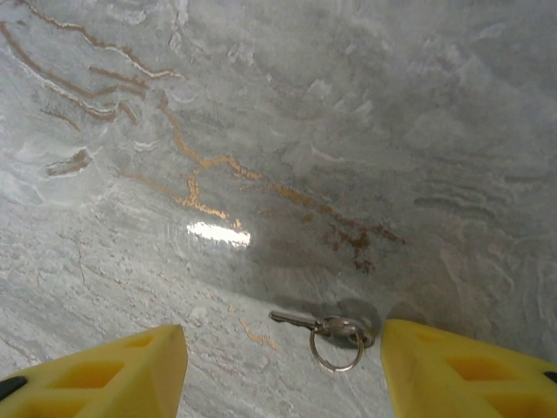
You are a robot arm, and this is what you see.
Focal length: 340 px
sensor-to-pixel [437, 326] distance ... 0.088 m.
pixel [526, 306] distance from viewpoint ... 0.078 m.
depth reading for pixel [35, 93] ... 0.115 m.
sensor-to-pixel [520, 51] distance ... 0.065 m.
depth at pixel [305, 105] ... 0.084 m.
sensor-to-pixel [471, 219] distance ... 0.077 m.
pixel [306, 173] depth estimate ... 0.088 m.
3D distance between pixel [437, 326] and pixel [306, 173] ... 0.052 m.
